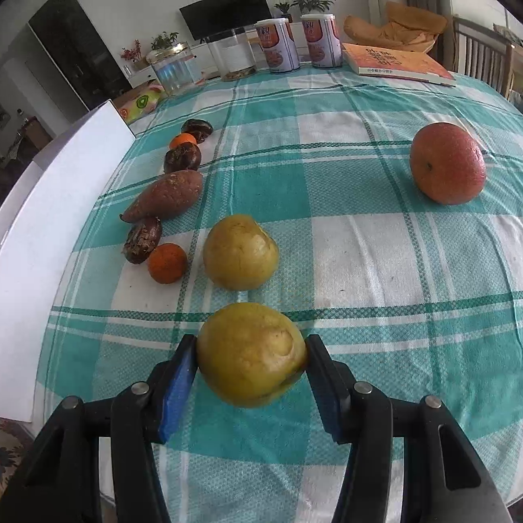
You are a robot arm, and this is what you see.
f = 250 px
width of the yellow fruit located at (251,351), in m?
0.05 m
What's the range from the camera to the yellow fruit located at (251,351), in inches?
4 in
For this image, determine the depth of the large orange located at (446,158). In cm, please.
12 cm
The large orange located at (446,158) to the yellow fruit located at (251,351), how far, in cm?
18 cm
